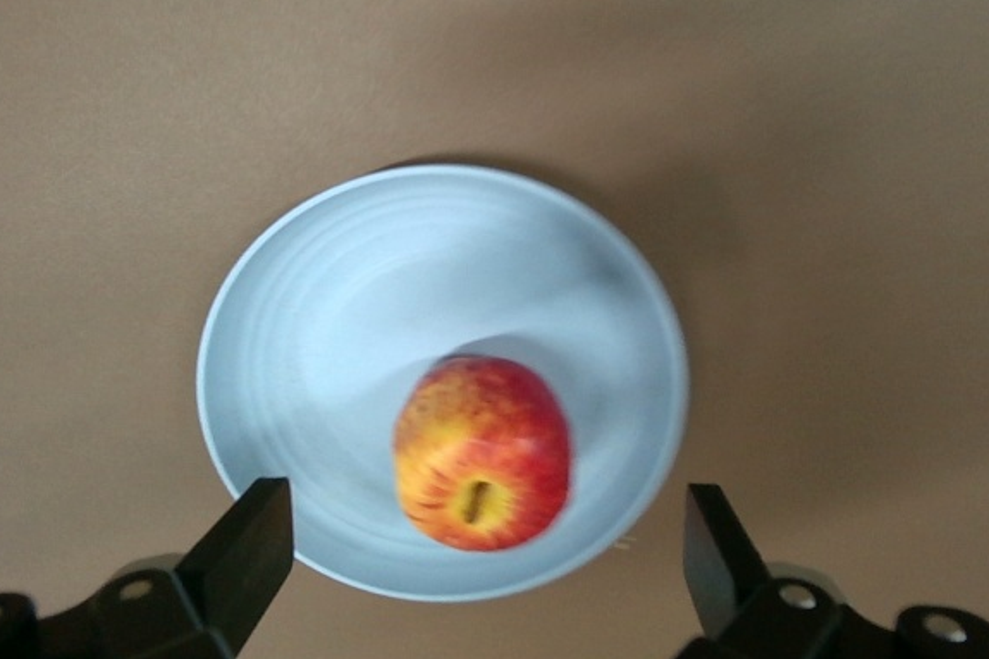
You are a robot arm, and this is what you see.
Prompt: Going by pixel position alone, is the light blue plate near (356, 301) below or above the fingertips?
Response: In the picture, the light blue plate near (356, 301) is above the fingertips.

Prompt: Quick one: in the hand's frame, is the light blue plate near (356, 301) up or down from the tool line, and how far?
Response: Shift 3.9 centimetres up.

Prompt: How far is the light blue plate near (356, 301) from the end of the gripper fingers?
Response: The gap is 13.9 centimetres.

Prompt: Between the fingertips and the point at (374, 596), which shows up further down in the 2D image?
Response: In the 2D image, the point at (374, 596) appears further down.

